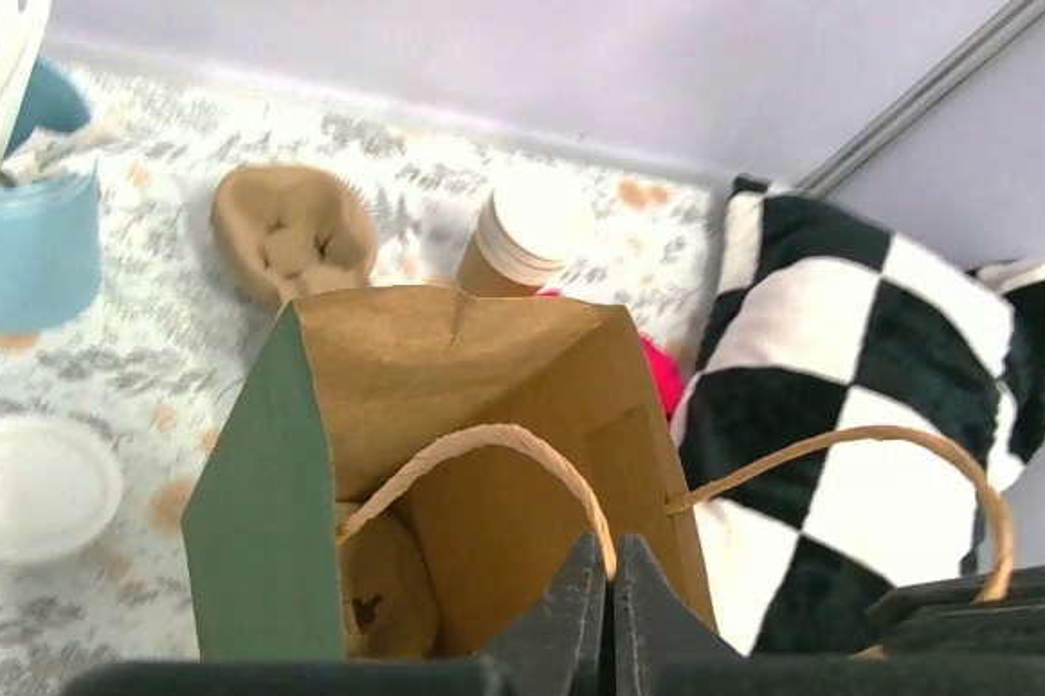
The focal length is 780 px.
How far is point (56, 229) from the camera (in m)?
0.449
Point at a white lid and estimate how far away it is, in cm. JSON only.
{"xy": [26, 482], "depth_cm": 47.2}
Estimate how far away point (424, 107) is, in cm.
76.5
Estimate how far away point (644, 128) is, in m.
0.877
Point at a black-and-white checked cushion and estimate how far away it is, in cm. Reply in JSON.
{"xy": [860, 334], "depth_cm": 69.8}
